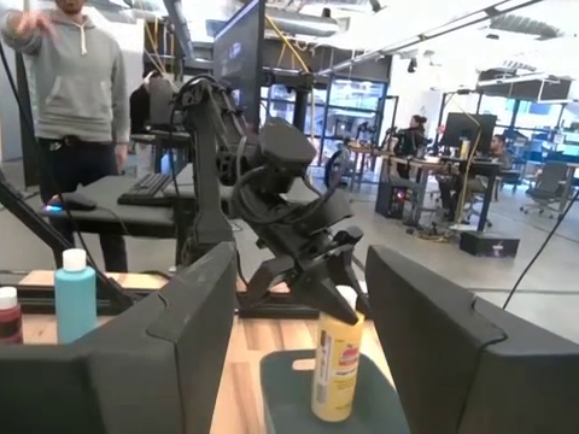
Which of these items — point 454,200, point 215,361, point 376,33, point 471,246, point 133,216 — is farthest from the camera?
point 376,33

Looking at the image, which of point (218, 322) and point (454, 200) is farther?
point (454, 200)

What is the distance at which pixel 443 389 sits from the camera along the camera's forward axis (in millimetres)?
69

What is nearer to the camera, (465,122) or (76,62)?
(76,62)

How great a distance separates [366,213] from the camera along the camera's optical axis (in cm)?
545.5

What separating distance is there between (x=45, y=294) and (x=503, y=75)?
633.0cm

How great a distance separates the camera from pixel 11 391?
0.034 meters

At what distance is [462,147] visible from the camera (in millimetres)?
4479

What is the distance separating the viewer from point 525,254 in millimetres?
4377

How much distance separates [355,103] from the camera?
577.0cm

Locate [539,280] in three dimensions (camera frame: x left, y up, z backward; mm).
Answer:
(-2289, -581, -3660)

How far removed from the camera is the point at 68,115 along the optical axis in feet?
5.478

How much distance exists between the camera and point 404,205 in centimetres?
527.6

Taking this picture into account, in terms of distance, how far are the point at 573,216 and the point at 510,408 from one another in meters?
7.459

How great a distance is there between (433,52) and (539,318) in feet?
13.317

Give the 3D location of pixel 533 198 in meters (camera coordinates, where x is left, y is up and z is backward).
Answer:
(-3.478, 0.266, -5.704)

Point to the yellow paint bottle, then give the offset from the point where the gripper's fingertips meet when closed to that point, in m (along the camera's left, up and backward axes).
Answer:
(334,364), offset (-0.045, -0.148, -0.332)

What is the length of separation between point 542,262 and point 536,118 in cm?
246.0
